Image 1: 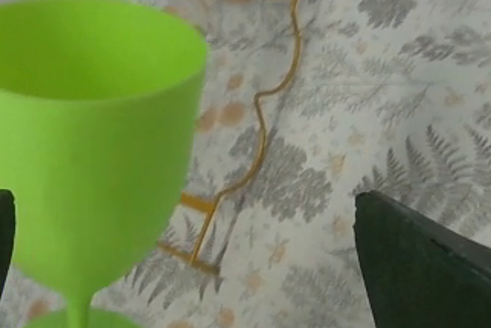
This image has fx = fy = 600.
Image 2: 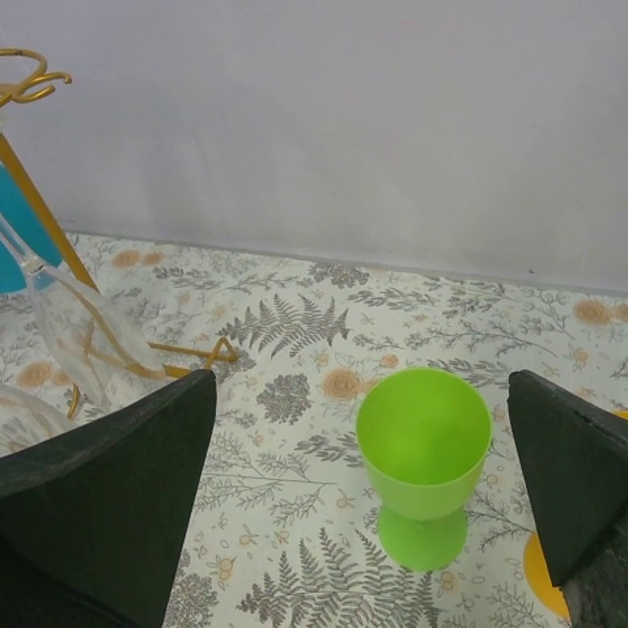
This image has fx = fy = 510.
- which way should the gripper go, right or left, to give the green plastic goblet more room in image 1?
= right
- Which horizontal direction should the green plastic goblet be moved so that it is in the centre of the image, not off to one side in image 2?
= left
